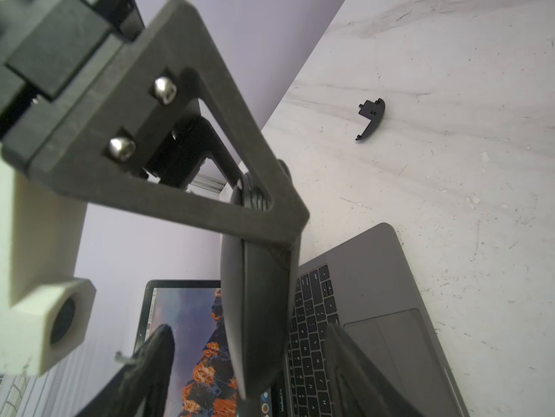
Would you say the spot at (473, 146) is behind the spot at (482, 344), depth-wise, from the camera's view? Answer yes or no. Yes.
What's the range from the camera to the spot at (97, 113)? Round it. The spot at (97, 113) sits 6 cm from the camera.
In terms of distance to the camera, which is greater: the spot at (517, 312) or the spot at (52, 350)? Given the spot at (517, 312) and the spot at (52, 350), the farther one from the lens is the spot at (517, 312).
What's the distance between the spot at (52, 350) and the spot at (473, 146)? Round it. The distance separating the spot at (52, 350) and the spot at (473, 146) is roughly 32 cm.
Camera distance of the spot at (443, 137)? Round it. The camera is separated from the spot at (443, 137) by 25 cm.
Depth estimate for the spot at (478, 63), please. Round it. The estimated depth of the spot at (478, 63) from the camera is 25 cm.
